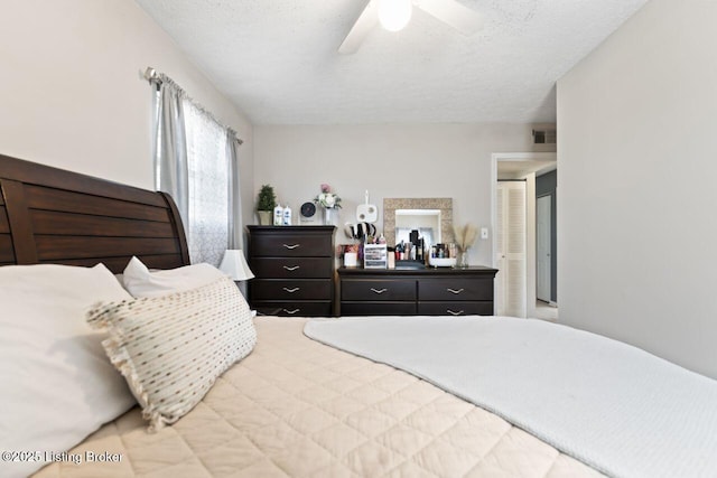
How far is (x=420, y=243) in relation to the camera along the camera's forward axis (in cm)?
354

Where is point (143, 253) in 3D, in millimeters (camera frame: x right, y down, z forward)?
(-1064, 72, 1555)

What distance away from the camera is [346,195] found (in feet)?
11.6

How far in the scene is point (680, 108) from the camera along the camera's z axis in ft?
5.09

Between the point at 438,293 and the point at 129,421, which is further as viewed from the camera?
the point at 438,293

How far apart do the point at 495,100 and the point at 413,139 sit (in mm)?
905

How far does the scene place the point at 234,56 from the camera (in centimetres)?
221

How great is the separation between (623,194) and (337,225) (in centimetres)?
248

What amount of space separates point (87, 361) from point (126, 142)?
1.33 meters

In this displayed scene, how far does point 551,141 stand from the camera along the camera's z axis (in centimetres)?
352

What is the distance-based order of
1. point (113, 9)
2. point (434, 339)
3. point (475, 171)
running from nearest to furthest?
1. point (434, 339)
2. point (113, 9)
3. point (475, 171)

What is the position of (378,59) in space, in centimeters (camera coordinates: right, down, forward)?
(14, -129, 225)

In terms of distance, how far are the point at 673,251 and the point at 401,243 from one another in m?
2.24

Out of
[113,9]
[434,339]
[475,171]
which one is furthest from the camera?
[475,171]

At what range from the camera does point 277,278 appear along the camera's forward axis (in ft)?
10.0

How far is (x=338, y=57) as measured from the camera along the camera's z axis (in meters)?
2.22

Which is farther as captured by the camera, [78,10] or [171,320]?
[78,10]

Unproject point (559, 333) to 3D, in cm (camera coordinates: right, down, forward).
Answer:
(88, 41, 137)

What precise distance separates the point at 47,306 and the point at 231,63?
2.12m

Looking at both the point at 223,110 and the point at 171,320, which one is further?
the point at 223,110

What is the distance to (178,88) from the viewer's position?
2008 mm

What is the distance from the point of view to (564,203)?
2.50 m

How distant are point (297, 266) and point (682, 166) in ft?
8.96
